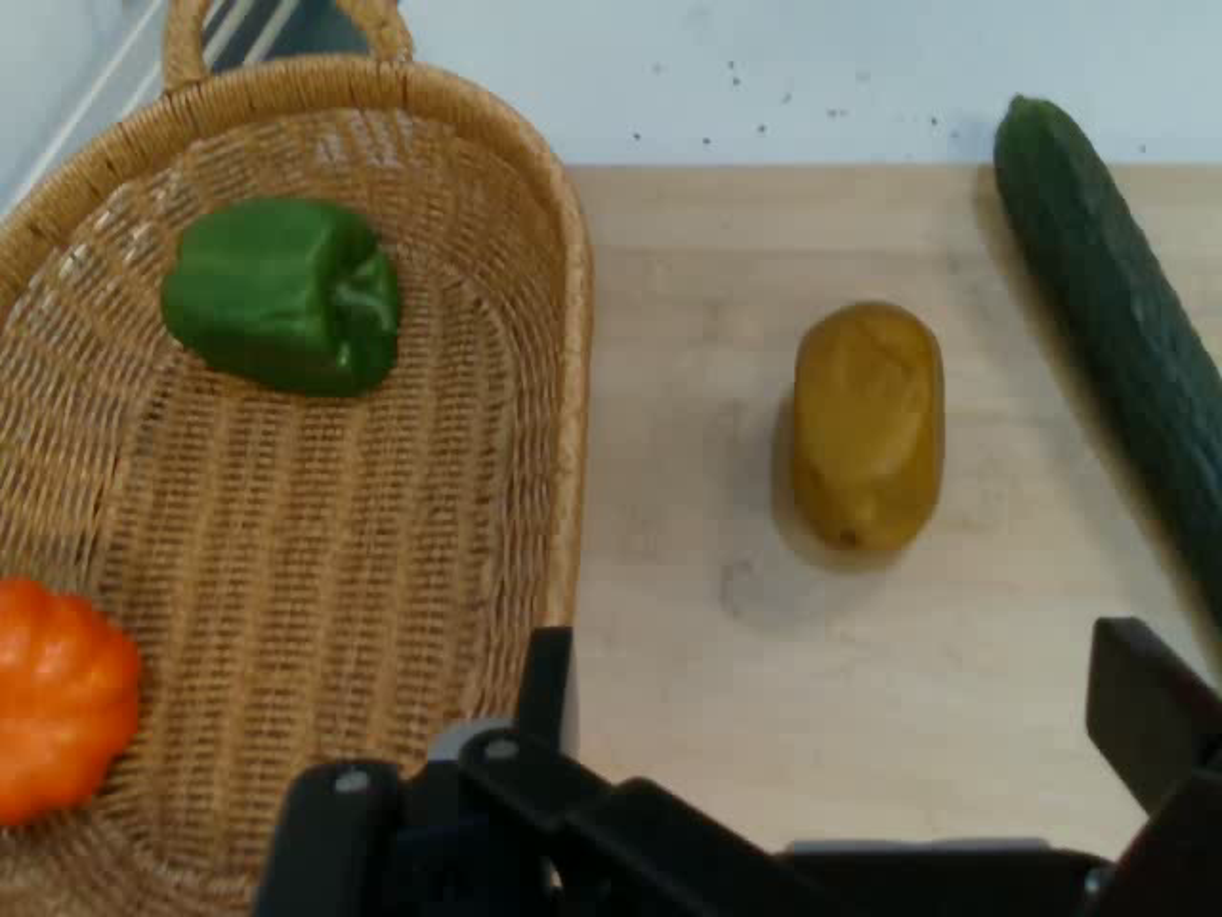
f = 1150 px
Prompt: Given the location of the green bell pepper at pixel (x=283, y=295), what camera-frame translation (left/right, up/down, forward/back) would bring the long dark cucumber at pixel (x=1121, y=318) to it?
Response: 296 mm left, 14 mm up, 40 mm forward

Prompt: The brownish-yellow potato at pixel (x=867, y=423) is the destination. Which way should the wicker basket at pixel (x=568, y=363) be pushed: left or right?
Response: Right

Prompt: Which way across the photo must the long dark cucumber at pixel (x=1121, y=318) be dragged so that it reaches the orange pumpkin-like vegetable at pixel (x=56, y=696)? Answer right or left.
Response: Left

